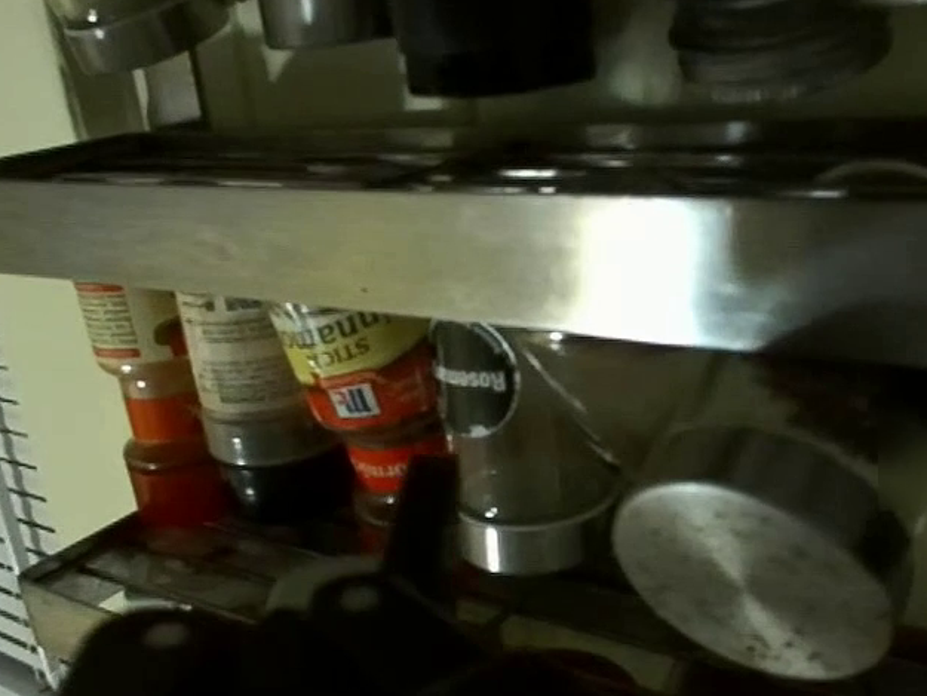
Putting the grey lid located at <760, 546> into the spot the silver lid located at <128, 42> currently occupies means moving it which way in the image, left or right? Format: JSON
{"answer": "left"}
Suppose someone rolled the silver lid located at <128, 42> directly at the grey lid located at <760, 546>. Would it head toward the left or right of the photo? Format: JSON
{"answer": "right"}
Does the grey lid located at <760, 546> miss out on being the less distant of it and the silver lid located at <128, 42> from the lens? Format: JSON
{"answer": "no"}
